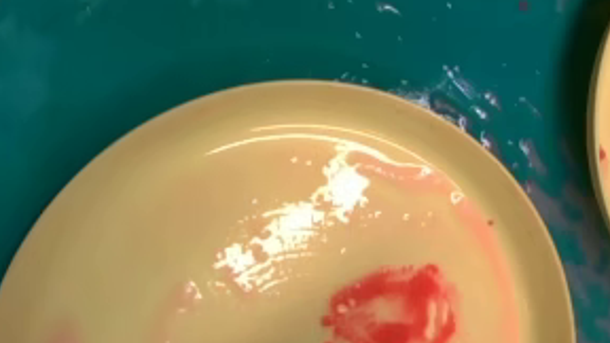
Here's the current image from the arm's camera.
If you measured straight from the spot at (293,197) to the spot at (361,28) with a ruler, what would you get? No need to be exact. Spell it out. Answer: seven centimetres
If you measured straight from the spot at (526,255) to the spot at (195,250) with a ruler, what would you get? No need to be exact. Spell it out. Answer: eleven centimetres
What's the camera's distance to the spot at (361,28)? No need to be exact. Spell it out. Answer: twenty-five centimetres
I want to know how far the spot at (369,291) is from the camera. No need to be exact. Spell it out. Answer: twenty-four centimetres
